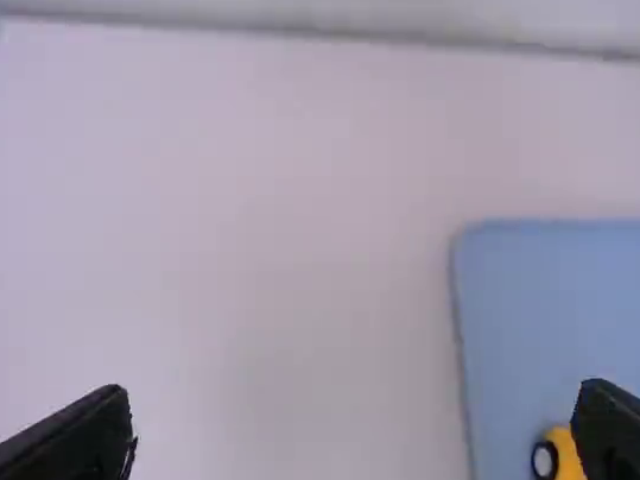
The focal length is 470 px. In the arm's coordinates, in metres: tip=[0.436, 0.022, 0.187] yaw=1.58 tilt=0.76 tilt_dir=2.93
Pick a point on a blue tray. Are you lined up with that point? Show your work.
Blue tray: at (565, 303)
Spot straight below the gripper: (287, 385)
Offset right in the image ~ 0.216 m
Offset up in the image ~ 0.058 m
Image right, in the arm's axes = (cos(yaw), sin(yaw)) = (cos(1.58), sin(1.58)) = (-0.009, 1.000)
Image up, in the arm's axes = (-sin(yaw), cos(yaw)) = (-1.000, -0.009)
Move = offset right * image right + offset up * image up = 0.216 * (-0.009, 1.000) + 0.058 * (-1.000, -0.009) = (-0.060, 0.215) m
Goal = tip + move = (0.436, 0.022) + (-0.060, 0.215) = (0.376, 0.237) m
Distance to move = sqrt((-0.060)**2 + 0.215**2) = 0.223 m
Lined up (within 0.02 m)? 0.223 >= 0.02, so no
